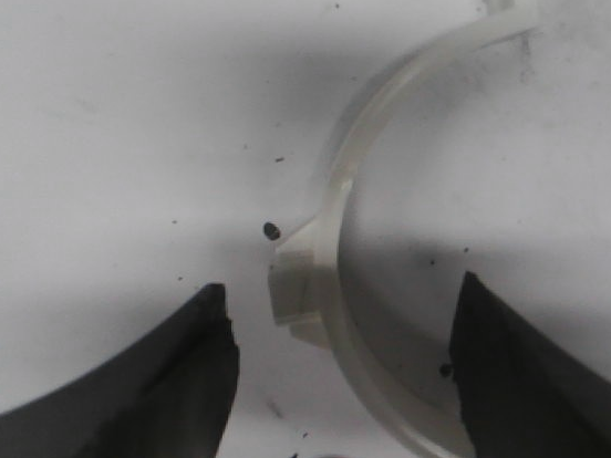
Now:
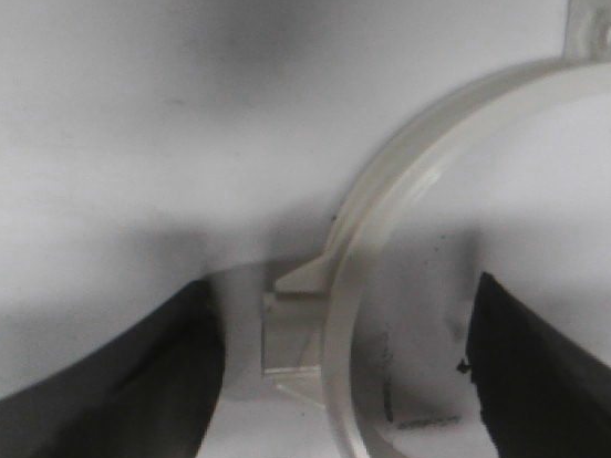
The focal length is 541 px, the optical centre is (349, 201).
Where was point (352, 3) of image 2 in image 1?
out of view
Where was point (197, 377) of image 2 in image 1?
on the gripper
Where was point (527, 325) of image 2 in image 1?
on the gripper
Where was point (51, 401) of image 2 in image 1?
on the gripper
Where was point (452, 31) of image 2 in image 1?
out of view
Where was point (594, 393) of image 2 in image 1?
on the gripper
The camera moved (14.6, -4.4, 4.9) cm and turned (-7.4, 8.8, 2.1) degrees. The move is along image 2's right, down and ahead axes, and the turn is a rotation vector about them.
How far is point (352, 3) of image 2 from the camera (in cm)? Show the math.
Match in image 1: out of view, so can't triangulate
Estimated depth ≈ 11.0 cm
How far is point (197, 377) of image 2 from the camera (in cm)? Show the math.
Match in image 1: it moves with the camera, so can't triangulate
Estimated depth ≈ 10.5 cm
